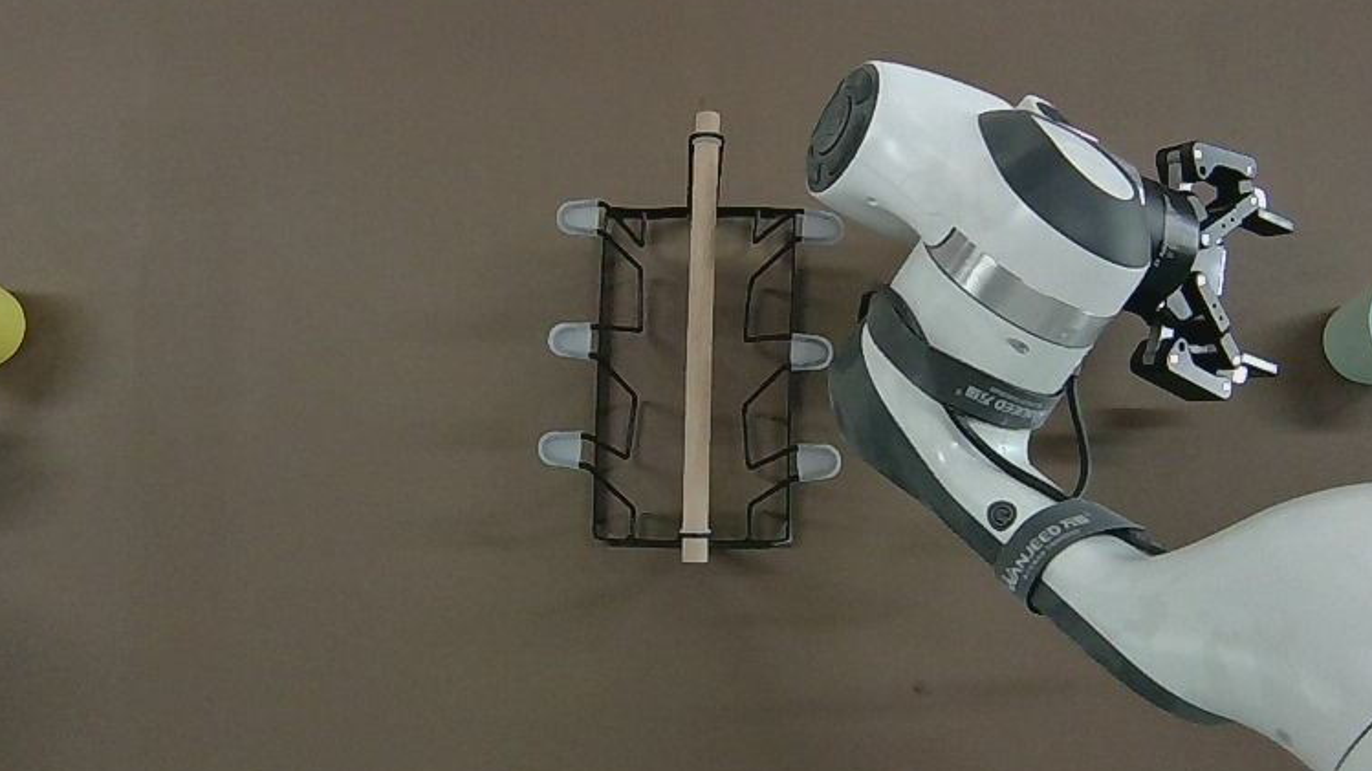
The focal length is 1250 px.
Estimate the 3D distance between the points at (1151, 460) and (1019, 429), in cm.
29.4
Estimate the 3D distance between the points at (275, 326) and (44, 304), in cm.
15.6
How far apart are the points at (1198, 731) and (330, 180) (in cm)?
69.8
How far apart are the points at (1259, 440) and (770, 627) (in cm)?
35.5
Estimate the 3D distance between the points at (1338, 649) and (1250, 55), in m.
0.592
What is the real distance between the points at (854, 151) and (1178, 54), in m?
0.402
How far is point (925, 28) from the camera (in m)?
0.883
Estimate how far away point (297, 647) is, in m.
0.840
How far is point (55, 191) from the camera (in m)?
0.872
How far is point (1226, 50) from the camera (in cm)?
88.2
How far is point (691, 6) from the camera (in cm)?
88.8
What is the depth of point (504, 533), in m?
0.843
